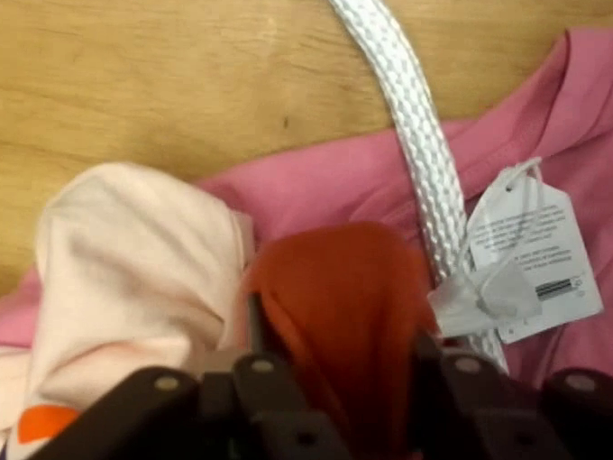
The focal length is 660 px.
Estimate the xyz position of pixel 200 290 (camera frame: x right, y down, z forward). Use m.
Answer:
(-0.031, 0.018, 0.191)

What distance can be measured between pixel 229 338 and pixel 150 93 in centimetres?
9.6

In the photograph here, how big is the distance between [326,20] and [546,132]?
7.6cm

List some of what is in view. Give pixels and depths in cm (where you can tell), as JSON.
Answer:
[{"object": "white cord", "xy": [394, 71]}, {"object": "white tag", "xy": [543, 253], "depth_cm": 21.7}]

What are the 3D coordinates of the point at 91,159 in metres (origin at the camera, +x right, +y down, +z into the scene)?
(-0.078, -0.026, 0.233)

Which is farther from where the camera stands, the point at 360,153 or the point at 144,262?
the point at 360,153

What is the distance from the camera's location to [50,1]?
8.77 inches

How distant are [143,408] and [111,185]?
4.10 inches

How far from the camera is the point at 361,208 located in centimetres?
22.2

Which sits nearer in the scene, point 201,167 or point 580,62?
point 580,62

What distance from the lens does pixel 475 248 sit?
216 millimetres

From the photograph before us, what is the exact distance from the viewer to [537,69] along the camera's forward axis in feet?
0.704

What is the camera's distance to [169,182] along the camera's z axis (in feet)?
0.653

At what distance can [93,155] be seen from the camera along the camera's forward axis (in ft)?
0.763

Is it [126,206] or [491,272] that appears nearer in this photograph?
[126,206]

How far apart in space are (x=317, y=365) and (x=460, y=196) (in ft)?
0.312

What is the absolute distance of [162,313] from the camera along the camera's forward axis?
18.2 centimetres

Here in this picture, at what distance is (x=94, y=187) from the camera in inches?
7.70
